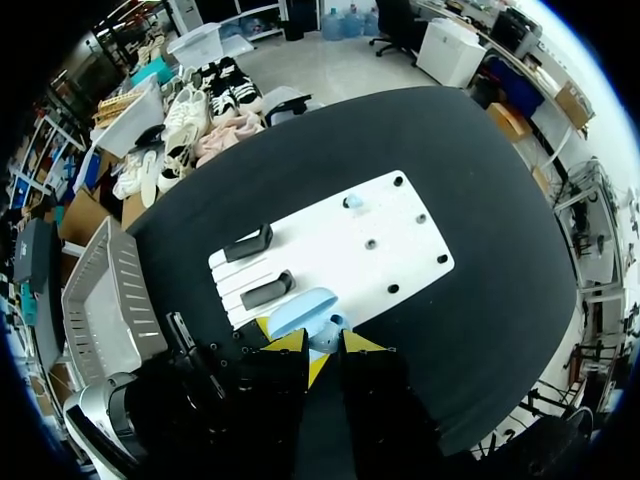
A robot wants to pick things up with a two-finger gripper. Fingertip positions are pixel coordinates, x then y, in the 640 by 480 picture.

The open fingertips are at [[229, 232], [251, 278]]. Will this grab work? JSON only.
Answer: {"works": true}

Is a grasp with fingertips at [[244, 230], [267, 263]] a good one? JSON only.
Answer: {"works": true}

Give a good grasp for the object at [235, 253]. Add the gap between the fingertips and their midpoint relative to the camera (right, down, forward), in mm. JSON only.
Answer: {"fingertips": [[247, 233], [259, 263]], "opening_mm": 43, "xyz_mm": [-88, -4, 250]}

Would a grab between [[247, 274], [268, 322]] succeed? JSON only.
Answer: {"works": true}

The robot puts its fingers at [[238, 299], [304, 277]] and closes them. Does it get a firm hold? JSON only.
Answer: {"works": false, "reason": "blocked"}

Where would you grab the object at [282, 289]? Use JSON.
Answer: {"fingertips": [[260, 272], [263, 321]]}

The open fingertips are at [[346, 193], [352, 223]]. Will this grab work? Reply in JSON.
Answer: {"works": true}

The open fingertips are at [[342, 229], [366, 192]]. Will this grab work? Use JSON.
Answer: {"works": true}

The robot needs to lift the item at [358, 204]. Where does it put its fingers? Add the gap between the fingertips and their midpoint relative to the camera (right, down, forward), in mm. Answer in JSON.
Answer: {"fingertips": [[342, 201], [364, 212]], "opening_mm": 31, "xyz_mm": [36, -55, 257]}

